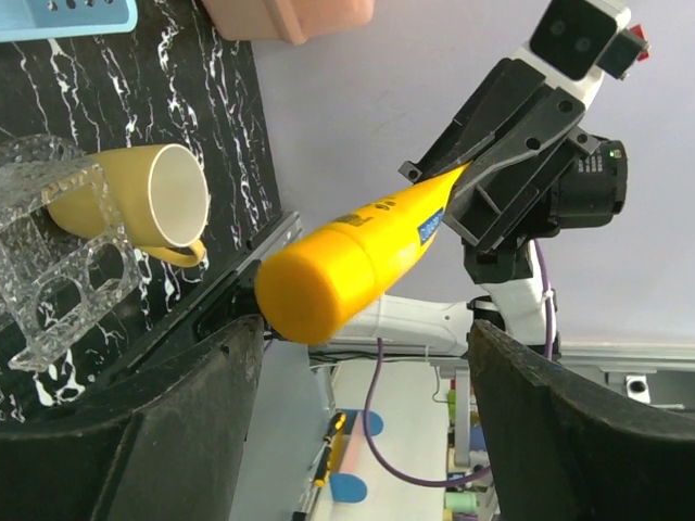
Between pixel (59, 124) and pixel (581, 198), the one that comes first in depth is pixel (581, 198).
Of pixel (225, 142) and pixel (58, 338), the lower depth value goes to pixel (58, 338).
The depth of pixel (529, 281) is 44cm.
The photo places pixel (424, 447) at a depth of 302cm.
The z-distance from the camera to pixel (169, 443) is 8cm.
